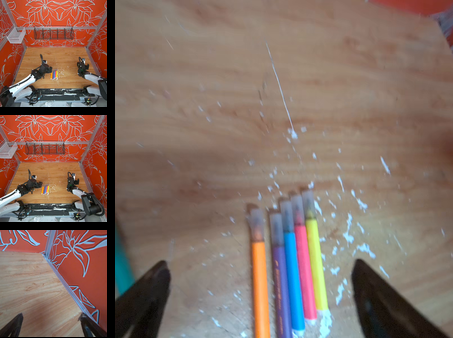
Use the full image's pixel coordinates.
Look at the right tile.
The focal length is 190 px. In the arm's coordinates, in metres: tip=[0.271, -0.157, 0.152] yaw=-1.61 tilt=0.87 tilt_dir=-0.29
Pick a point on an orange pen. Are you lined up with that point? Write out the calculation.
Orange pen: at (259, 278)
Where the gripper would land if lowered vertically: (221, 255)
Offset right in the picture ≈ 0.043 m
Offset up in the picture ≈ -0.022 m
Picture right, in the arm's axes = (cos(yaw), sin(yaw)) = (cos(-1.61), sin(-1.61)) = (-0.039, -0.999)
Picture up, in the arm's axes = (-sin(yaw), cos(yaw)) = (0.999, -0.039)
Move = offset right × picture right + offset up × picture up = 0.043 × (-0.039, -0.999) + (-0.022) × (0.999, -0.039) = (-0.024, -0.042) m
Goal = tip + move = (0.271, -0.157) + (-0.024, -0.042) = (0.247, -0.199) m
Distance to move = √((-0.024)² + (-0.042)²) = 0.048 m
Lined up (within 0.02 m)? 0.048 ≥ 0.02, so no
